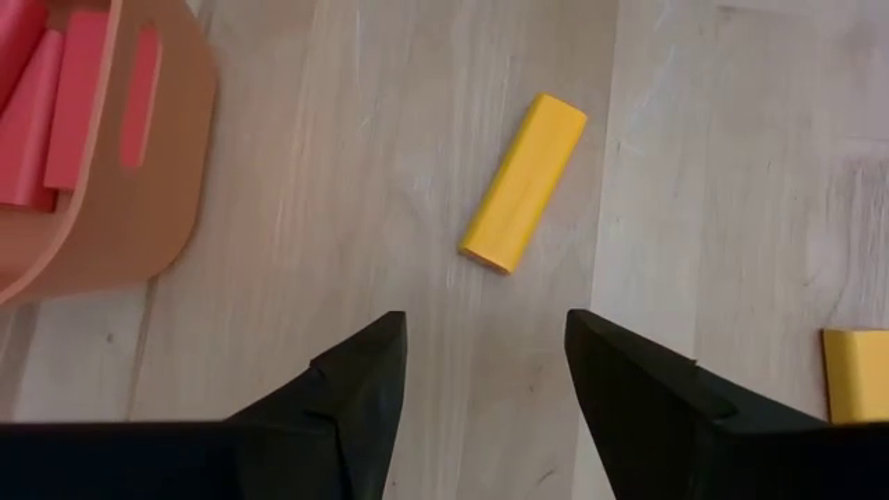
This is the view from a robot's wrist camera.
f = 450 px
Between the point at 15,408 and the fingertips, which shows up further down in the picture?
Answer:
the point at 15,408
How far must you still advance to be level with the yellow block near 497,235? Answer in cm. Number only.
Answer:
7.7
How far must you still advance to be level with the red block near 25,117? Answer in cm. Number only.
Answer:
9.3
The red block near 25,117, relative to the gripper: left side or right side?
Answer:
left
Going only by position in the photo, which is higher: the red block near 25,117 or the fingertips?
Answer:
the red block near 25,117
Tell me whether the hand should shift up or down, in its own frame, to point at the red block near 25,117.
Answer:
up
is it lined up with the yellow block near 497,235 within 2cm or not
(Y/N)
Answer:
Y
